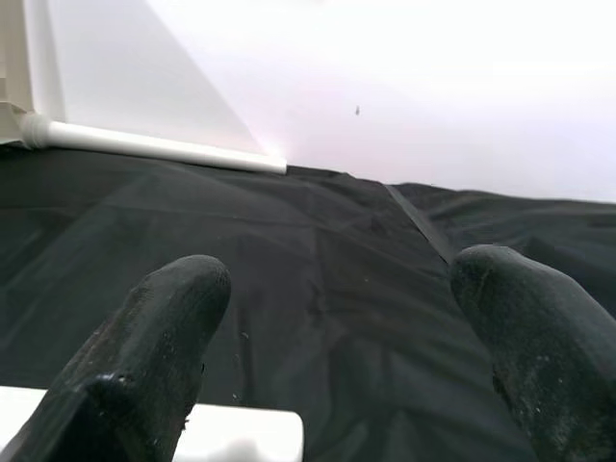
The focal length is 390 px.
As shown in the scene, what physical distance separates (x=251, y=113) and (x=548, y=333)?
60.0cm

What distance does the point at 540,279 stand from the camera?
0.075m

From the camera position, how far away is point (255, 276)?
0.274m

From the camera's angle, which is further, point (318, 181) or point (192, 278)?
point (318, 181)

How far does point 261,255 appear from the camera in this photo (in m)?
0.307

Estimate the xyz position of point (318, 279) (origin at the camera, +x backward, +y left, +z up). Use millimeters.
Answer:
(-283, -7, -39)

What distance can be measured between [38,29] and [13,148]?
179mm

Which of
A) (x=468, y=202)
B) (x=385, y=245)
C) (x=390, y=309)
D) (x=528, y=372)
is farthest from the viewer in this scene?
(x=468, y=202)

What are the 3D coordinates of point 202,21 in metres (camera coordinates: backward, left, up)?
(-0.570, 0.155, 0.301)

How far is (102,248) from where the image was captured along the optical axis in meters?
0.282

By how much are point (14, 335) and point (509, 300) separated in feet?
0.702

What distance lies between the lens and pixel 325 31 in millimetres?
575

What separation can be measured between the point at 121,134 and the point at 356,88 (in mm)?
373

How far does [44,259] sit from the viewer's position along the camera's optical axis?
25.6 cm

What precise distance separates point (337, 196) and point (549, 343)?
0.451 metres

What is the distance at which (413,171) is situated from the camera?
25.66 inches

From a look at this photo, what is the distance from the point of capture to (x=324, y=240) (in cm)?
35.4

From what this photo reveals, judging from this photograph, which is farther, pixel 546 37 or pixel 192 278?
pixel 546 37

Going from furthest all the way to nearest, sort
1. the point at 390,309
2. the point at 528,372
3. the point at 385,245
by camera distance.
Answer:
the point at 385,245
the point at 390,309
the point at 528,372

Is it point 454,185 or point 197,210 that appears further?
point 454,185

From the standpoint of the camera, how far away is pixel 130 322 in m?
0.066

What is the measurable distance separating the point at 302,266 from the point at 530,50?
52.8 cm

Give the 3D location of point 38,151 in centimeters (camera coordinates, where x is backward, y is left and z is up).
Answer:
(-56.1, 39.1, 10.8)
